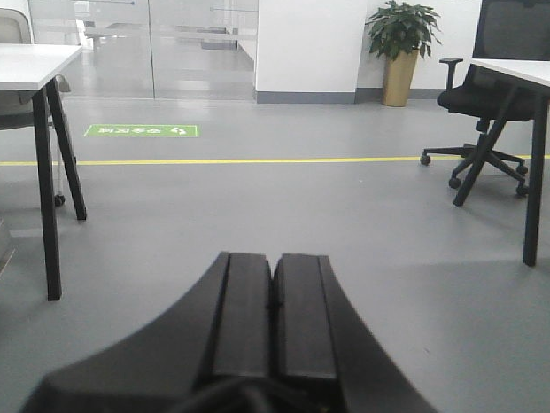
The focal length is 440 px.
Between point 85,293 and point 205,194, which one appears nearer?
point 85,293

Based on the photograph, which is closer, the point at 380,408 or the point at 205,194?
the point at 380,408

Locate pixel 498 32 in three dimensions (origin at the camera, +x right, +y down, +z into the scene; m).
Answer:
(1.346, -1.053, 2.653)

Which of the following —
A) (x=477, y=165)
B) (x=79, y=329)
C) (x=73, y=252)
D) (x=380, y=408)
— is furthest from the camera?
(x=477, y=165)

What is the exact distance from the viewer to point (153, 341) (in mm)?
78

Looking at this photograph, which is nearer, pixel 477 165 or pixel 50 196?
pixel 50 196

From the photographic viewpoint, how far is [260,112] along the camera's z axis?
383.2cm

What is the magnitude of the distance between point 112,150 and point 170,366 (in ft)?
9.609

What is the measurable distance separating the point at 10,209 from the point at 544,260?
7.844ft

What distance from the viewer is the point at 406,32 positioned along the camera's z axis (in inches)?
152.21

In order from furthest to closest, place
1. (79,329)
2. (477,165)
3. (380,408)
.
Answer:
(477,165), (79,329), (380,408)

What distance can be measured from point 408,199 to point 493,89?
0.866m

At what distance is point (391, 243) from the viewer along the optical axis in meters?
1.951

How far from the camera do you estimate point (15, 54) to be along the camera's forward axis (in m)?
1.506

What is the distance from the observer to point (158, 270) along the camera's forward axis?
1.664 m

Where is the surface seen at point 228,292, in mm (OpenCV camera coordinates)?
(-11, 19, 99)

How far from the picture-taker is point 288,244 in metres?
1.888

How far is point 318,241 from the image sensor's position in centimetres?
192.8

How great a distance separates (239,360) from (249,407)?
0.036ft

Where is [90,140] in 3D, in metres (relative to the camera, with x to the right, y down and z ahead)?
(-1.246, -0.447, 2.918)

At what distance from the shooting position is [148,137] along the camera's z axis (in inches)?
119.70

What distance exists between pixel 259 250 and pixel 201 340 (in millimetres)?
1760

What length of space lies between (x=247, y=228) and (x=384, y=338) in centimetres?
81.3
